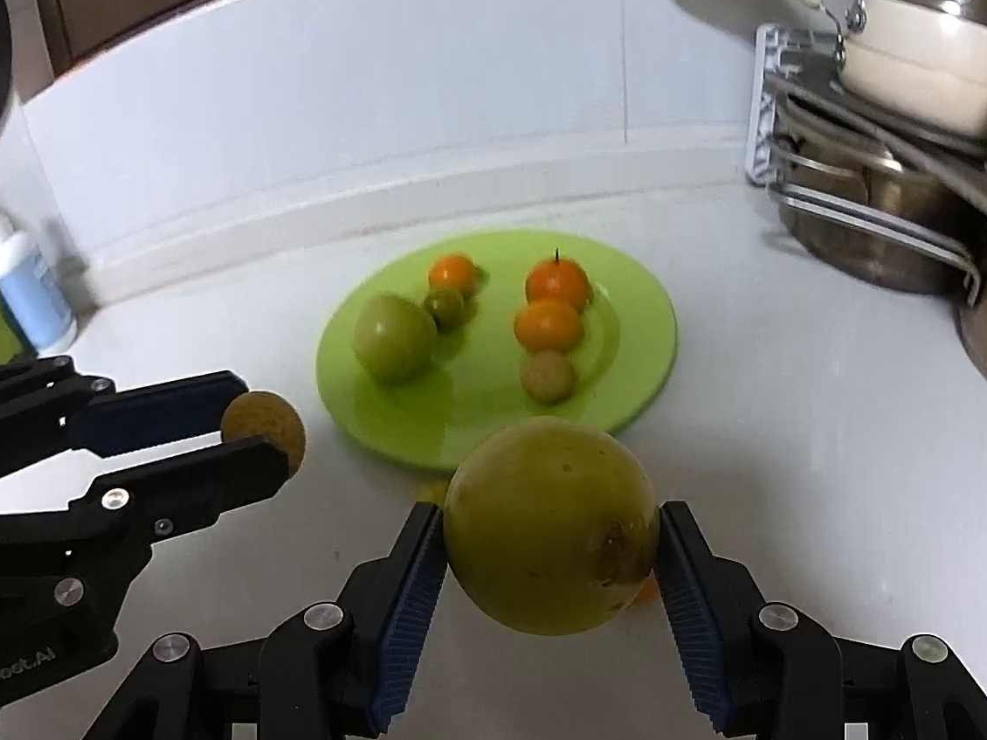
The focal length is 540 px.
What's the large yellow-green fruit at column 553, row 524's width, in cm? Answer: Roughly 4.4cm.
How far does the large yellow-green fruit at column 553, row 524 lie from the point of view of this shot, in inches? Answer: About 3.7in.
